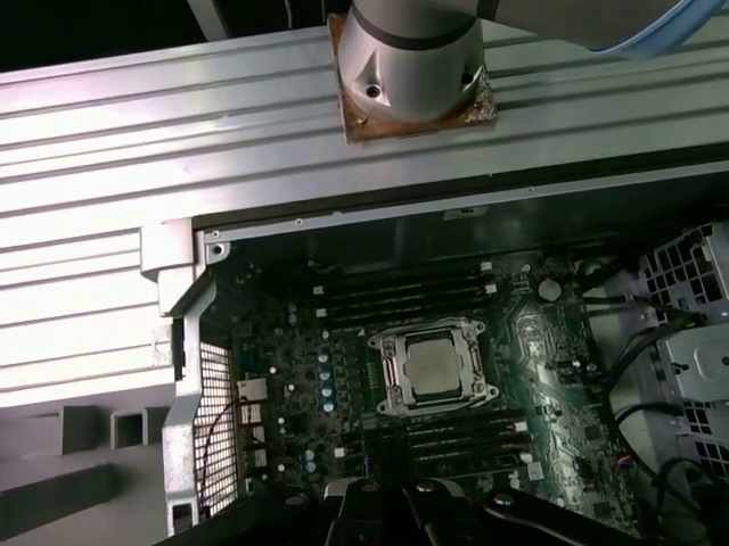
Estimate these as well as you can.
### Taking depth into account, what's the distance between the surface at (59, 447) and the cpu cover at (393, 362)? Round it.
about 28 centimeters

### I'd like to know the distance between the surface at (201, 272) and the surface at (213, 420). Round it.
about 10 centimeters

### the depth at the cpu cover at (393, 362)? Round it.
about 39 centimeters

